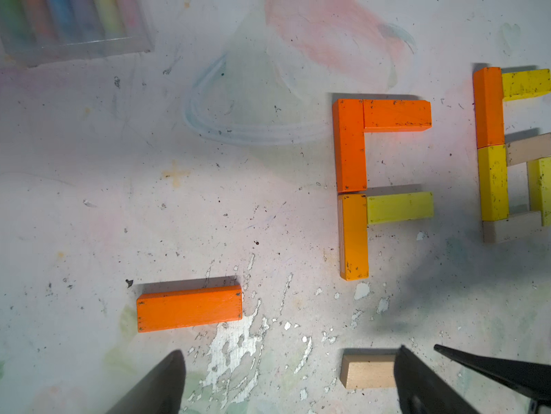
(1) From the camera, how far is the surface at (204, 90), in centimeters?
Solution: 22.8 cm, roughly.
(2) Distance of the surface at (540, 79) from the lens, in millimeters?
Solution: The depth is 293 mm.
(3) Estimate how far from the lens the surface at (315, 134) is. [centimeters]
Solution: Its depth is about 24.9 cm.
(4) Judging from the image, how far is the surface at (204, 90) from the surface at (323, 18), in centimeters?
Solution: I get 14.6 cm.
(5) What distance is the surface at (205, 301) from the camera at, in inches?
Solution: About 8.4 in.
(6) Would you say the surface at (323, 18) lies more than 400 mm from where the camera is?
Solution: No
